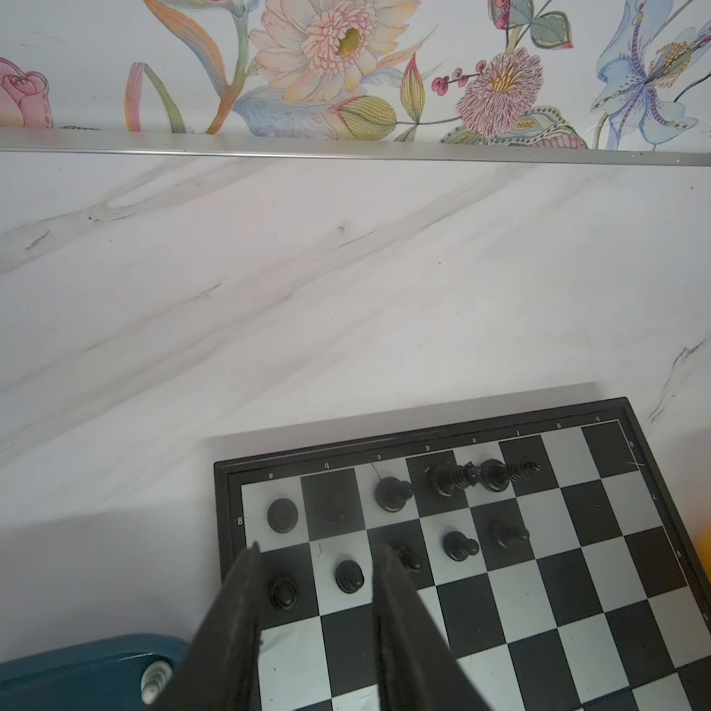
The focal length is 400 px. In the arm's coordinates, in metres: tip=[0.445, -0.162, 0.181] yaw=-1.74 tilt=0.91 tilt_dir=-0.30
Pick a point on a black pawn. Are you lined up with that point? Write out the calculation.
Black pawn: at (349, 573)
Going straight down, the gripper lands at: (266, 557)
Error right in the picture ≈ 0.046 m
Error up in the picture ≈ -0.007 m
Picture right, in the arm's axes = (cos(yaw), sin(yaw)) = (cos(-1.74), sin(-1.74)) = (-0.168, -0.986)
Picture up, in the arm's axes = (-sin(yaw), cos(yaw)) = (0.986, -0.168)
Move = error right × picture right + error up × picture up = 0.046 × (-0.168, -0.986) + (-0.007) × (0.986, -0.168) = (-0.015, -0.044) m
Target = tip + move = (0.445, -0.162) + (-0.015, -0.044) = (0.430, -0.206) m
Distance to move = √((-0.015)² + (-0.044)²) = 0.046 m
Lined up (within 0.02 m)? 0.046 ≥ 0.02, so no
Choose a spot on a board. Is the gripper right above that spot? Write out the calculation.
Board: at (579, 618)
Going straight down, the gripper lands at: (266, 557)
Error right in the picture ≈ 0.192 m
Error up in the picture ≈ -0.033 m
Picture right, in the arm's axes = (cos(yaw), sin(yaw)) = (cos(-1.74), sin(-1.74)) = (-0.168, -0.986)
Picture up, in the arm's axes = (-sin(yaw), cos(yaw)) = (0.986, -0.168)
Move = error right × picture right + error up × picture up = 0.192 × (-0.168, -0.986) + (-0.033) × (0.986, -0.168) = (-0.065, -0.184) m
Target = tip + move = (0.445, -0.162) + (-0.065, -0.184) = (0.380, -0.346) m
Distance to move = √((-0.065)² + (-0.184)²) = 0.195 m
Lined up (within 0.02 m)? 0.195 ≥ 0.02, so no
